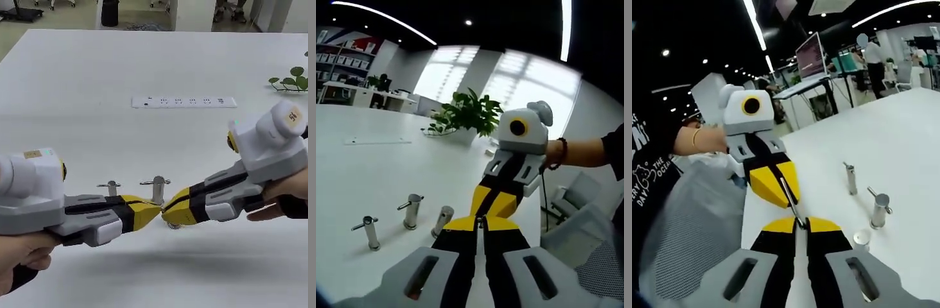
Is the metal pins at pixel (413, 215) nearer than 1.3 feet to the camera or not? True or false?
Answer: True.
Along the viewing direction, how far away is the surface at (538, 57) (feet)? Just the number.
Answer: 6.7
From the metal pins at pixel (413, 215), how far is the surface at (538, 57) (feet)? Just the number.
Answer: 10.5
26 feet — is the surface at (438, 90) closer than that to the camera? True or false?
Answer: True.
Which sits further from the lens, the surface at (505, 51) or the surface at (568, 125)?
Answer: surface at (505, 51)
Estimate the real-world distance between the surface at (438, 90) and the surface at (582, 174). (in feet) Just the number.
Answer: 12.6
What's the distance from my viewpoint to the surface at (555, 81) (feet)? Just the number.
Answer: 6.4
From the surface at (552, 108), how far is the surface at (555, 81) (feet)? Just the number.
Answer: 1.9
